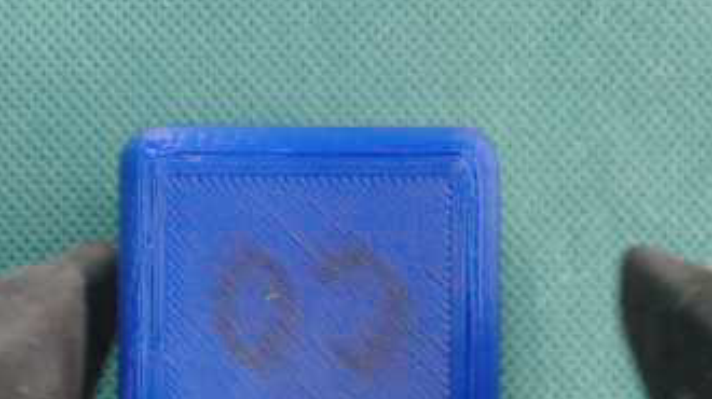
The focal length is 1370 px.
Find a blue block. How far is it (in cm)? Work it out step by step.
Pixel: (309, 307)
Endpoints: (121, 309), (497, 309)
Size in the image = 497 - 121 = 376 px
Physical size ~ 3.8 cm
Depth = focal length * physical size / size in the image = 1370 * 3.8 / 376 = 13.8 cm
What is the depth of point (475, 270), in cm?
14.1
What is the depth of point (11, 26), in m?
0.184
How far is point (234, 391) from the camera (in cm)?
13.8
